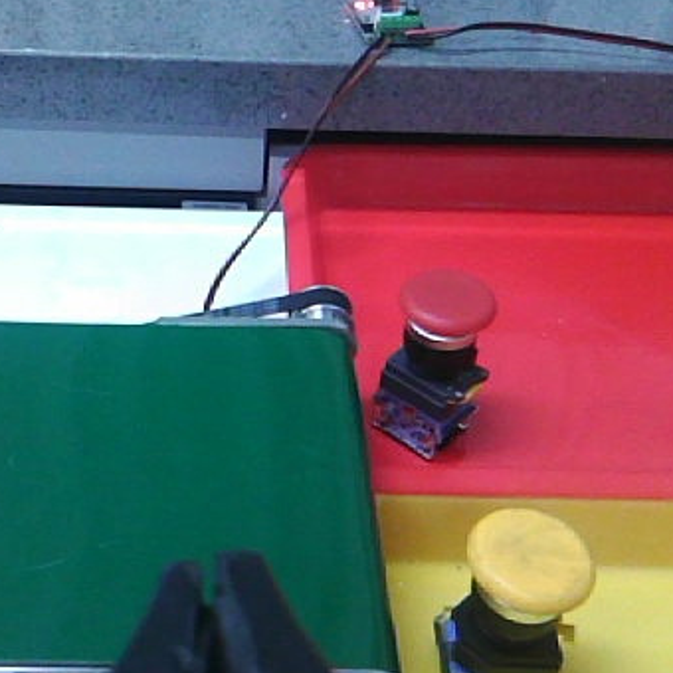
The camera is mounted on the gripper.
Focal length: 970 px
A straight line from the red tray located at (660, 351) to the large round red button located at (450, 303) would be 16.0cm long.
A gripper closing on the large round red button located at (450, 303) needs an opening of about 3.6cm.
The yellow button located at (529, 561) has a width of 3.6cm.
Comparing how far the yellow button located at (529, 561) and the red tray are from the camera, the farther is the red tray.
